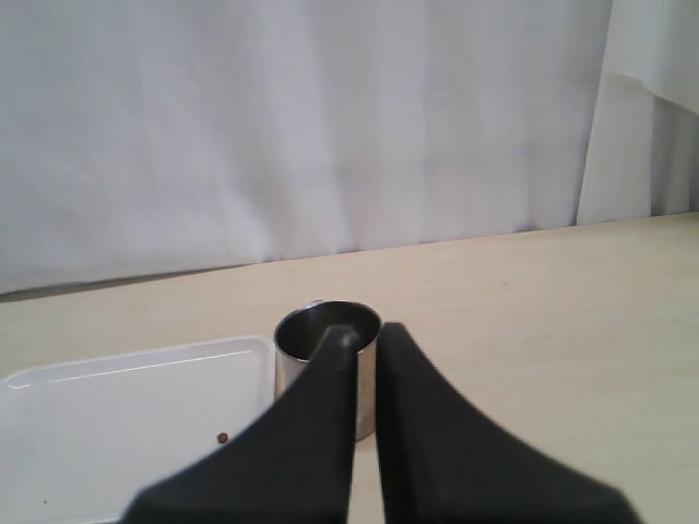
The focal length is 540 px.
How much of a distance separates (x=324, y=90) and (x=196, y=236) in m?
0.250

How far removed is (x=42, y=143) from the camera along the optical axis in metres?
0.623

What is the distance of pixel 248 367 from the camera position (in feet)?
1.658

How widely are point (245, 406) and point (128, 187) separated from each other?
0.339m

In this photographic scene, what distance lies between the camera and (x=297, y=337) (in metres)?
0.433

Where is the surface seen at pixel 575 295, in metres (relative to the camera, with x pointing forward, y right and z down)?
(0.573, 0.240, 0.058)

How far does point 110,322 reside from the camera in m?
0.617

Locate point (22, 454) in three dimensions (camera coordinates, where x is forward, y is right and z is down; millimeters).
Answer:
(430, -258, 170)

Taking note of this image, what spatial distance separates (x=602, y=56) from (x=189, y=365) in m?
0.578

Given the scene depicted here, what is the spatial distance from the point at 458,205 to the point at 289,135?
0.236 meters

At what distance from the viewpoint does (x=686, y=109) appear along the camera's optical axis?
2.235ft

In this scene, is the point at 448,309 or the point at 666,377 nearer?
the point at 666,377

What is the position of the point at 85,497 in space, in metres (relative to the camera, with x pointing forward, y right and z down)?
(0.384, -0.185, 0.181)

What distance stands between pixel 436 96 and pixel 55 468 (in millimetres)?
526

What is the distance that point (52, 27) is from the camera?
0.573m

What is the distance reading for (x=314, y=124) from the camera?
25.34 inches

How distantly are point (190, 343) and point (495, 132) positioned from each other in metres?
0.435

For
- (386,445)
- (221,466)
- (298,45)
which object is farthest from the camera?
(298,45)

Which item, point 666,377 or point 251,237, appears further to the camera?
point 251,237

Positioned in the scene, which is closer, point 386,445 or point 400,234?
point 386,445

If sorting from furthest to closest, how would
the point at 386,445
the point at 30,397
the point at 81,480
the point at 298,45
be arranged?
the point at 298,45, the point at 30,397, the point at 81,480, the point at 386,445

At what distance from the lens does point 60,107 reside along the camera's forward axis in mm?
608

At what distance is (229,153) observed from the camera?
0.654m
